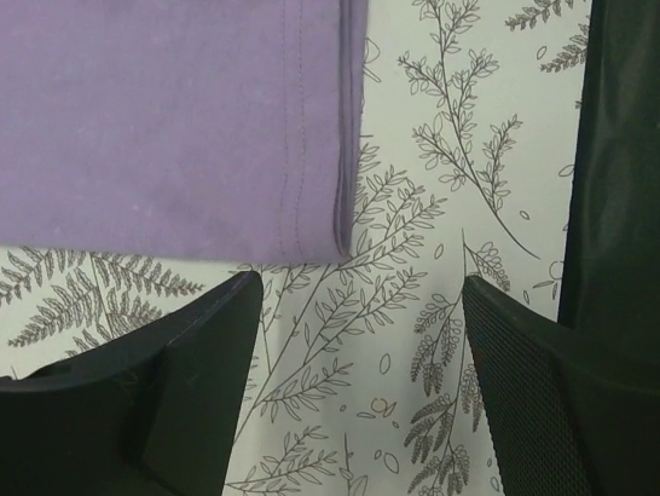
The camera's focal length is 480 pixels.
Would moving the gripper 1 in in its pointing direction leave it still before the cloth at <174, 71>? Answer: Yes
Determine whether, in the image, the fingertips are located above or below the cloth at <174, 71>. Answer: Below
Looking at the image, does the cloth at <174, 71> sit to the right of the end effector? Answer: No
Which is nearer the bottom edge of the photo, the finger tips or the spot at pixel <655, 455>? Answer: The spot at pixel <655, 455>
